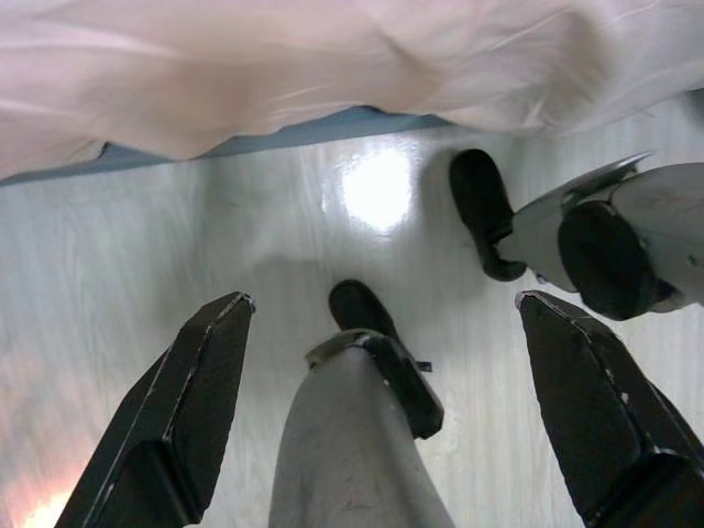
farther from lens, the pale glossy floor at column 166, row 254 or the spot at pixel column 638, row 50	the pale glossy floor at column 166, row 254
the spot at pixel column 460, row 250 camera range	64.1 centimeters
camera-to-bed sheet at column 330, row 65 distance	23.2 centimeters
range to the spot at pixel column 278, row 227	62.0 centimeters
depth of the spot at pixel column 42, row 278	61.7 centimeters
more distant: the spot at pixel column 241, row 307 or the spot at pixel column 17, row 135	the spot at pixel column 17, row 135
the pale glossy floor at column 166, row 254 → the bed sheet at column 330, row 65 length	46.8 centimeters
